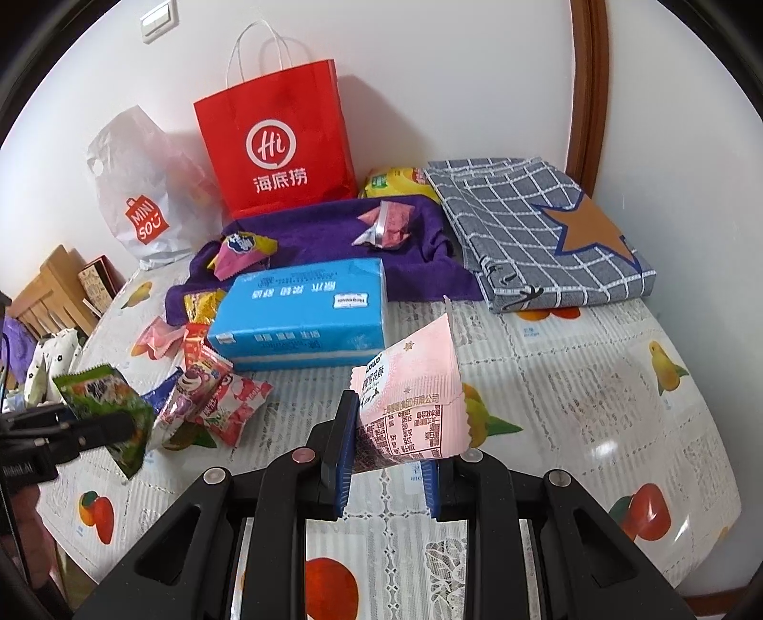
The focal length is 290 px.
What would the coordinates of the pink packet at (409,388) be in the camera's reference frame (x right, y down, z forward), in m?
0.006, 0.019, 0.086
